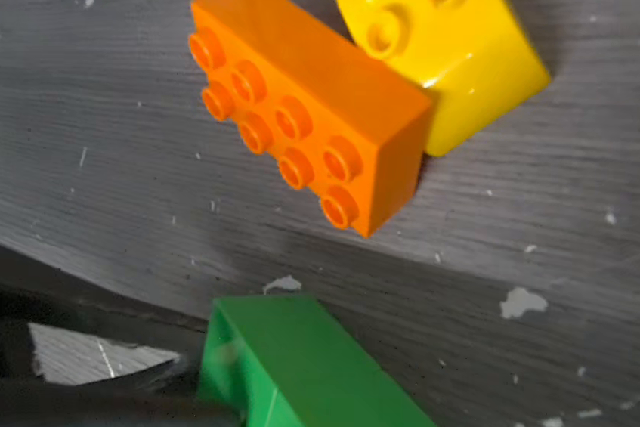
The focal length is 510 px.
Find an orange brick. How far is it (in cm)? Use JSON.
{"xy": [320, 109], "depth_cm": 10.9}
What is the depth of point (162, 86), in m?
0.183
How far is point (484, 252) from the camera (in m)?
0.128
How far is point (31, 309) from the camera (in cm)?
13.4
